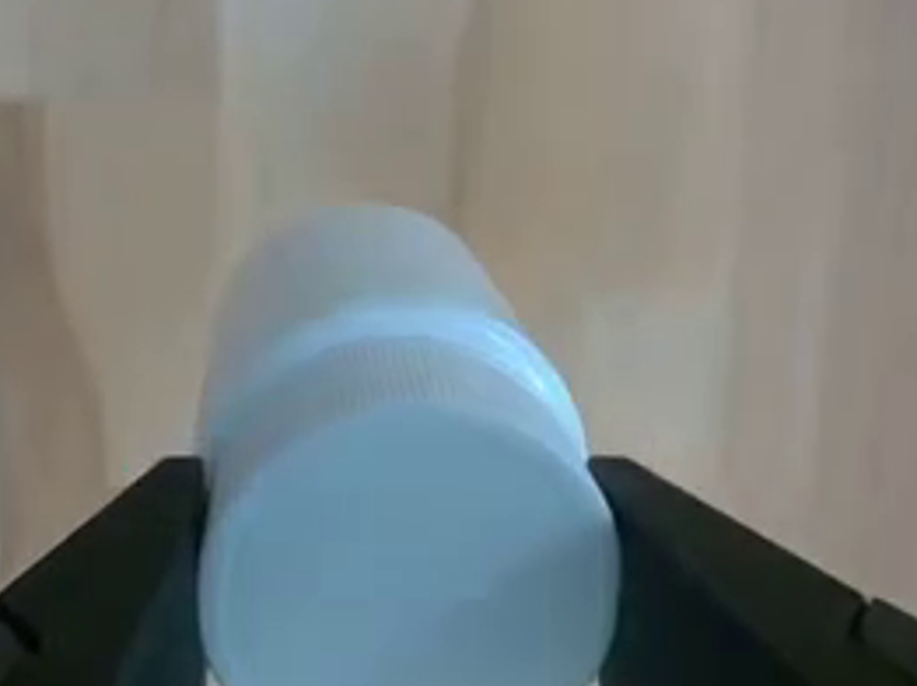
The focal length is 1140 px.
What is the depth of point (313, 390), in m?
0.10
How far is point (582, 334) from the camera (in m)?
0.20
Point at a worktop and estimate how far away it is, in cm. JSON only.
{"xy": [845, 120], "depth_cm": 19.5}
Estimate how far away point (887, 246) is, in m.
0.20
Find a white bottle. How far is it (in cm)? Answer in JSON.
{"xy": [400, 516], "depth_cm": 9.0}
